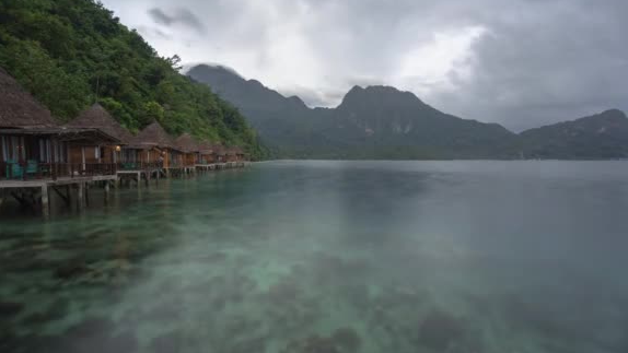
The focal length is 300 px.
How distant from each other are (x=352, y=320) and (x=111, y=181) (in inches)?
1129

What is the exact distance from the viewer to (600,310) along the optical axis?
6.52 m

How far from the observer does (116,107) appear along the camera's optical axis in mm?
32696

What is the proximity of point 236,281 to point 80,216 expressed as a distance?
10726 millimetres

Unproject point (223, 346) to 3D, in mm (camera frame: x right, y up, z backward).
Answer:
(-1445, -2735, -4771)

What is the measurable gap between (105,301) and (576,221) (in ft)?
70.1

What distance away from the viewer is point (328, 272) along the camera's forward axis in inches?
323

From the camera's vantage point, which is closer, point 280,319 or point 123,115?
point 280,319

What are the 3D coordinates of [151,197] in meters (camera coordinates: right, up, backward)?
(-11.21, -1.44, -20.48)

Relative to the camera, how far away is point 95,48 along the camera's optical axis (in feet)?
134

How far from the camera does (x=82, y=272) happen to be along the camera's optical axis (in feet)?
24.6

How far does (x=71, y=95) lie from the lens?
24.6 metres

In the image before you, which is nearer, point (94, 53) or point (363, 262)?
point (363, 262)

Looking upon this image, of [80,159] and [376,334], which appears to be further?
[80,159]

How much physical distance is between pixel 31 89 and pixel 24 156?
991 cm

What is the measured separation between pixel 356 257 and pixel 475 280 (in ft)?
11.0

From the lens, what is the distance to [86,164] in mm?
15743

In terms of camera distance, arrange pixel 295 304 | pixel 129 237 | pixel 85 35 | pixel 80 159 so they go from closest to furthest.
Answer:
pixel 295 304 < pixel 129 237 < pixel 80 159 < pixel 85 35

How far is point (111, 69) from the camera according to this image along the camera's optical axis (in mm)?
40668

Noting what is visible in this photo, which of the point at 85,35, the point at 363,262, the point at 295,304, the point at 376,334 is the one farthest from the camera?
the point at 85,35

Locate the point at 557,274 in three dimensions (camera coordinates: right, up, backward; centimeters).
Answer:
(699, -283, -858)

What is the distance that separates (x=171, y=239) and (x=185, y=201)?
8.93 metres

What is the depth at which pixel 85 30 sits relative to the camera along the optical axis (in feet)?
146
